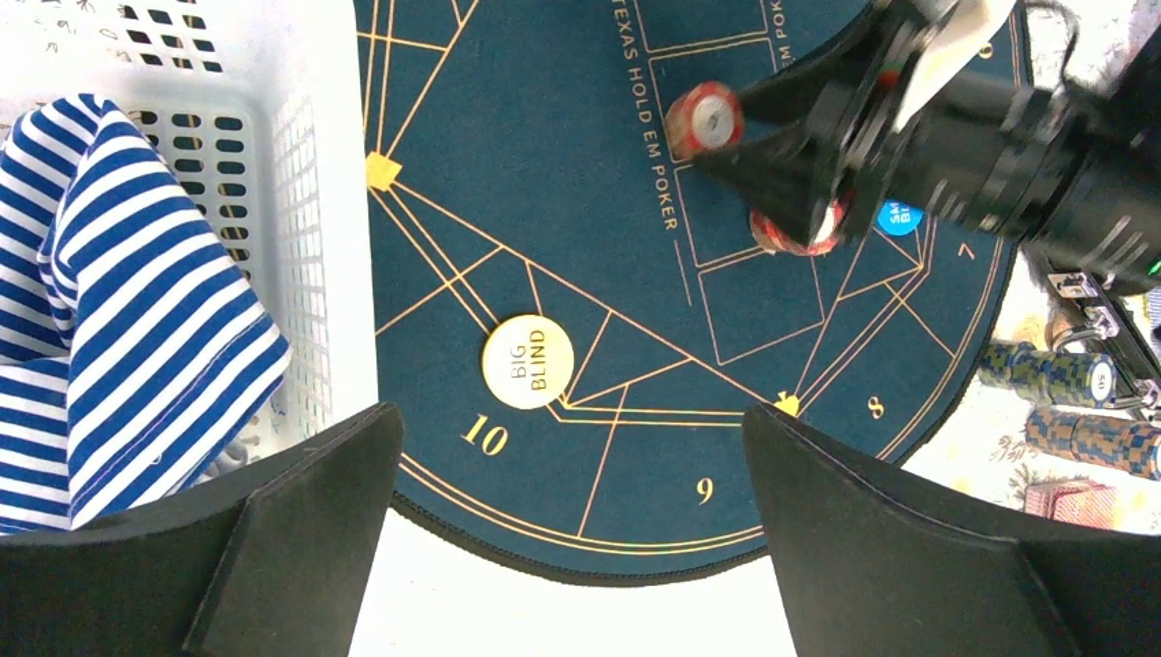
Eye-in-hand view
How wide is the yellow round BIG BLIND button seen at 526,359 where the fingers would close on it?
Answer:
2 inches
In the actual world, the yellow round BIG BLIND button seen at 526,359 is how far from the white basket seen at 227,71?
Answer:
7 inches
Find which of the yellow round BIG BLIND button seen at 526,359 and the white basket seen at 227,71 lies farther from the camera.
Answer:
The yellow round BIG BLIND button
